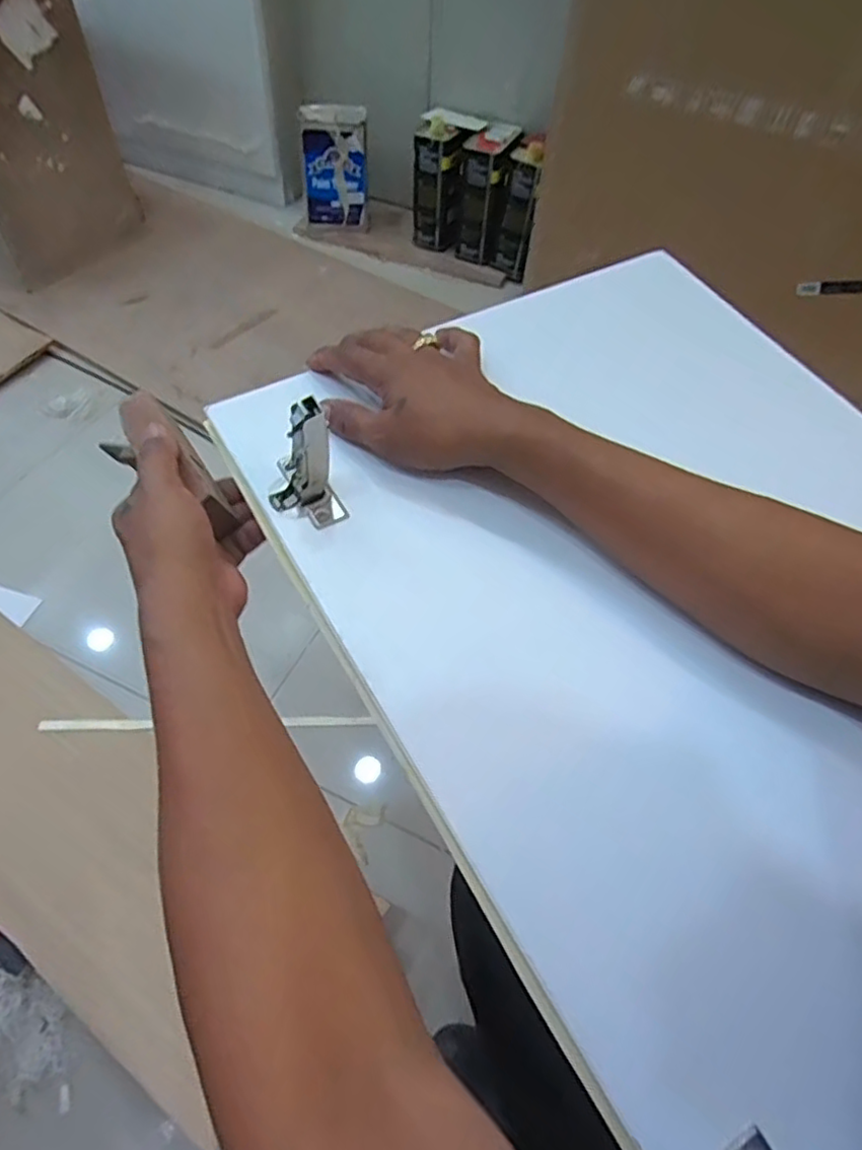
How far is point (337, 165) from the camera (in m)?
1.494
